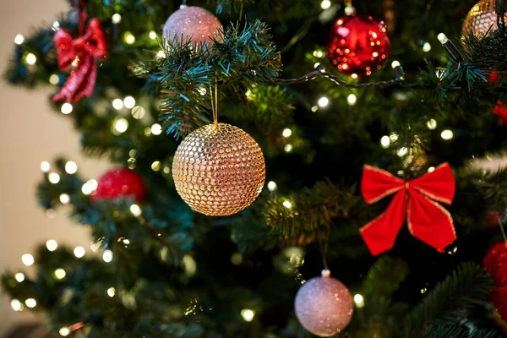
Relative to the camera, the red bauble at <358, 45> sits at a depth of 0.688 m.
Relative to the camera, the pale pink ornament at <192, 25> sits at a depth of 0.666 m.
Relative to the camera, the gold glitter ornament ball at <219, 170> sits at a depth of 0.597 m.
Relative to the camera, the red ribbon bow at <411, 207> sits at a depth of 0.741 m.
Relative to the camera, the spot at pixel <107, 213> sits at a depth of 0.822 m.
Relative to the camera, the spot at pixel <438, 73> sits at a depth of 0.659 m.
